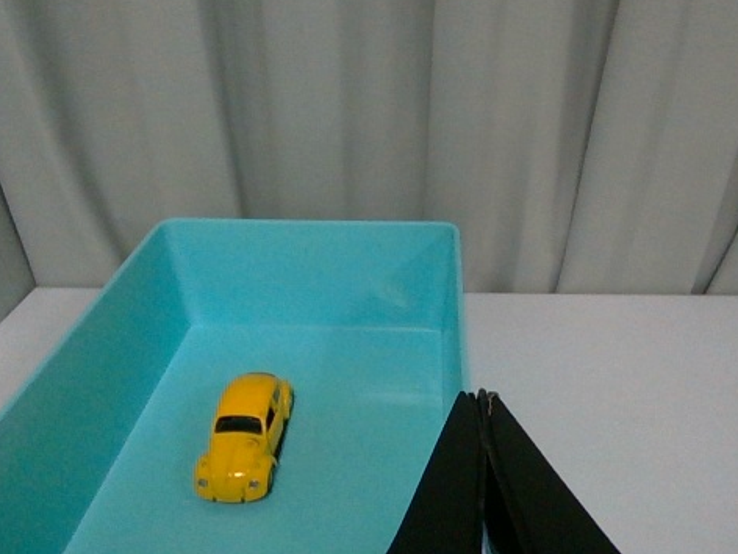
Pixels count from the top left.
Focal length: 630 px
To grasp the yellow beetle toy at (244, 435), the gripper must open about 4.3 cm.
